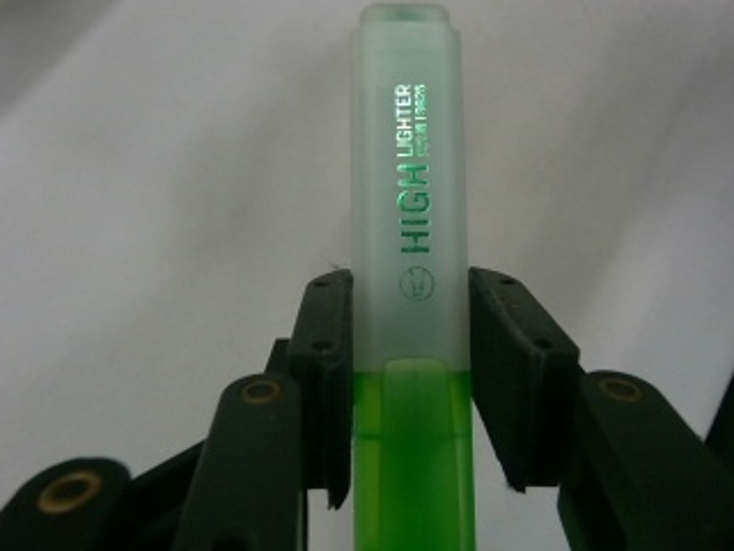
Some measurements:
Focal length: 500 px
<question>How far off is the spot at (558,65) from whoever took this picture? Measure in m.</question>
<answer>That's 0.207 metres.</answer>
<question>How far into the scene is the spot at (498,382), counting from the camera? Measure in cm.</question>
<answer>It's roughly 8.0 centimetres from the lens.</answer>
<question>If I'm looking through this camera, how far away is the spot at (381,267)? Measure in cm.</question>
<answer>Around 8.6 centimetres.</answer>
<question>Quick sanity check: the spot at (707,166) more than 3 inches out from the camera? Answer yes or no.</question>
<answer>Yes</answer>
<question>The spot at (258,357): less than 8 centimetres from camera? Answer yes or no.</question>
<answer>No</answer>
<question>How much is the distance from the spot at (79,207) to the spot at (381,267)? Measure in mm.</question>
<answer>approx 122 millimetres</answer>
